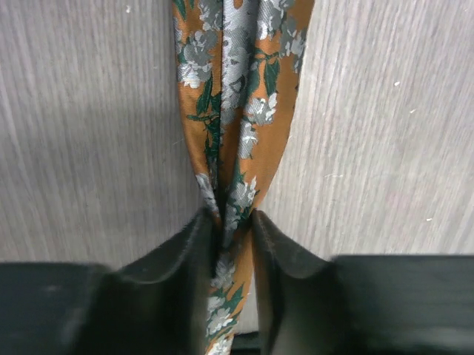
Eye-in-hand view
Measured only along the gripper's pointing direction, how far away from the fingertips is the rust-and-green fabric at (239, 48) (inches)?
~0.9 inches
